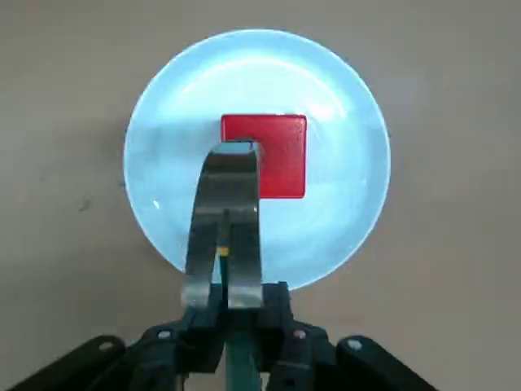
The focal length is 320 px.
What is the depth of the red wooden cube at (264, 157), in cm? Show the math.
Real size ~ 4.9 cm
Edges: (264, 114), (264, 198)
Size in the image = 198 - 114 = 84 px
Depth = focal length * real size / size in the image = 320 * 4.9 / 84 = 18.7 cm
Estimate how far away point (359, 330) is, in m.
0.270
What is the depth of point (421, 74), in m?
0.226
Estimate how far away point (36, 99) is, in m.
0.224
